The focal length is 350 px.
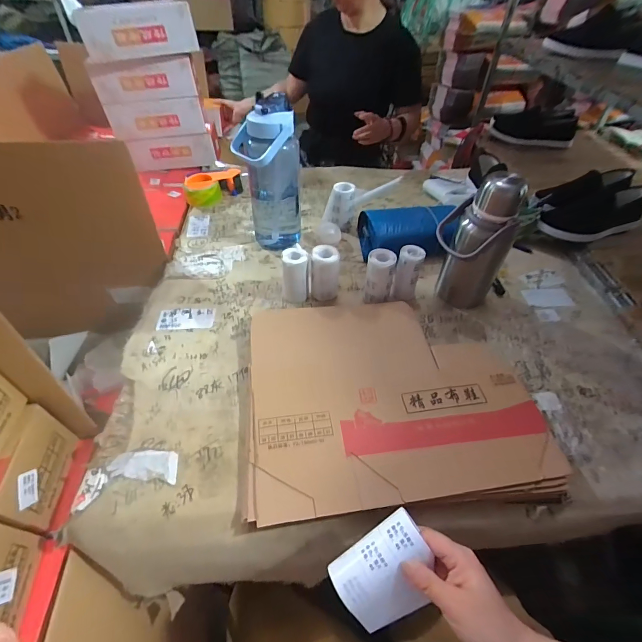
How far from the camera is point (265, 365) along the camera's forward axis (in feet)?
1.793

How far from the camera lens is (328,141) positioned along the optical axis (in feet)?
4.924

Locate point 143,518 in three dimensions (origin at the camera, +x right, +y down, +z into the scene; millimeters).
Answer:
(-218, 242, 426)

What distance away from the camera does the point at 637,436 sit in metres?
0.572

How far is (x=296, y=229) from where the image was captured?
81.6 centimetres

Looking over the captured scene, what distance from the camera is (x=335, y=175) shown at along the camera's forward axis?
4.020 ft

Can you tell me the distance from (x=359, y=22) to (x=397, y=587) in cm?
158.1

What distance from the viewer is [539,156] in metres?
1.279

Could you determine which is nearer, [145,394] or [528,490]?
[528,490]

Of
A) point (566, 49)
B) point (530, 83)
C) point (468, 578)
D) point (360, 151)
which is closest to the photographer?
point (468, 578)

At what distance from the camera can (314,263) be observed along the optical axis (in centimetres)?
64.0

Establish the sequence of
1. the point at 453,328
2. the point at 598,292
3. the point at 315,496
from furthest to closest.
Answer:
the point at 598,292 → the point at 453,328 → the point at 315,496

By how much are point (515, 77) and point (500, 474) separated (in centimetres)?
255.9

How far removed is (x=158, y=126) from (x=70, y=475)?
1.162 meters

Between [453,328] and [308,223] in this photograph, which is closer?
[453,328]

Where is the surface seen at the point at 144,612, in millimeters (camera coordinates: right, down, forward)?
(-247, 407, 486)

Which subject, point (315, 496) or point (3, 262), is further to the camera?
point (3, 262)

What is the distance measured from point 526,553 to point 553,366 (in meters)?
0.468

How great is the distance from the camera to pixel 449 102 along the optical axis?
232.3 cm

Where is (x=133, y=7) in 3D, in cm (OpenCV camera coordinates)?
(-52.4, -87.6, 97.2)

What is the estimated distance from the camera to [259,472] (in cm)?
44.9

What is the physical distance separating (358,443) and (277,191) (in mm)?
539

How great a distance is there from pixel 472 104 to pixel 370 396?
2.470 meters
